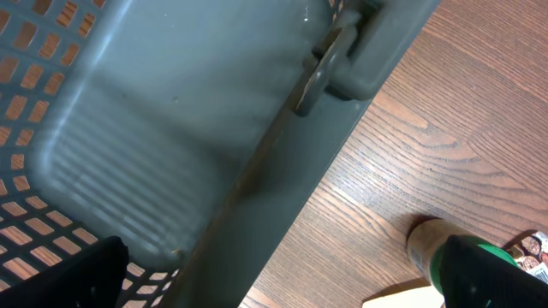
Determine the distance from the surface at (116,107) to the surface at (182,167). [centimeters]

Approximately 10.5 centimeters.

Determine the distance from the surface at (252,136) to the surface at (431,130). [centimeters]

Approximately 20.9 centimeters.

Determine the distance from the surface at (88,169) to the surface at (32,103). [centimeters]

Approximately 8.9 centimeters.

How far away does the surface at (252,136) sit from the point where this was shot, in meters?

Approximately 0.319 meters.

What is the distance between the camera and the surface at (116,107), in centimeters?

Approximately 32.5 centimeters.

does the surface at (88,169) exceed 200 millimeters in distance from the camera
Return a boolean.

True

